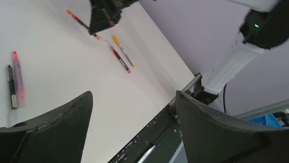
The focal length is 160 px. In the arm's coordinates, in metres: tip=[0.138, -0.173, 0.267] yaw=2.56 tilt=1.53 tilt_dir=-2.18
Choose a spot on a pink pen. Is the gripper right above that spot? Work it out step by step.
Pink pen: pixel (18, 79)
Going straight down, the gripper lands at: (64, 147)
Gap right in the image: about -0.129 m
Gap up in the image: about 0.118 m
Image right, in the arm's axes = (cos(yaw), sin(yaw)) = (cos(2.56), sin(2.56)) = (-0.836, 0.549)
Image up, in the arm's axes = (-sin(yaw), cos(yaw)) = (-0.549, -0.836)
Move = gap right * image right + gap up * image up = -0.129 * (-0.836, 0.549) + 0.118 * (-0.549, -0.836) = (0.043, -0.169) m
Goal = tip + move = (0.138, -0.173) + (0.043, -0.169) = (0.181, -0.342) m
Distance to move = sqrt(0.043^2 + (-0.169)^2) = 0.174 m
Lined up (within 0.02 m)? 0.174 >= 0.02, so no
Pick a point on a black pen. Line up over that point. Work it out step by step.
Black pen: pixel (11, 86)
Going straight down, the gripper lands at: (64, 147)
Gap right in the image: about -0.133 m
Gap up in the image: about 0.099 m
Image right, in the arm's axes = (cos(yaw), sin(yaw)) = (cos(2.56), sin(2.56)) = (-0.836, 0.549)
Image up, in the arm's axes = (-sin(yaw), cos(yaw)) = (-0.549, -0.836)
Move = gap right * image right + gap up * image up = -0.133 * (-0.836, 0.549) + 0.099 * (-0.549, -0.836) = (0.057, -0.156) m
Goal = tip + move = (0.138, -0.173) + (0.057, -0.156) = (0.195, -0.329) m
Distance to move = sqrt(0.057^2 + (-0.156)^2) = 0.166 m
Lined up already (within 0.02 m)? 0.166 >= 0.02, so no
